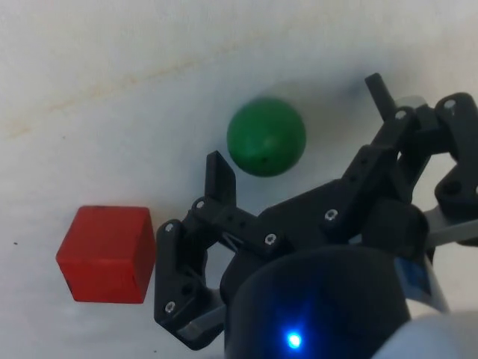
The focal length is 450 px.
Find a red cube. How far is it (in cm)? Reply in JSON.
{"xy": [107, 254], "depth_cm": 29.3}
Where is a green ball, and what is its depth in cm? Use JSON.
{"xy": [266, 136], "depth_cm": 23.2}
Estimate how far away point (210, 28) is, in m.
0.24
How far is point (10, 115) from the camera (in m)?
0.28
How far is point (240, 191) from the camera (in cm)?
31.0
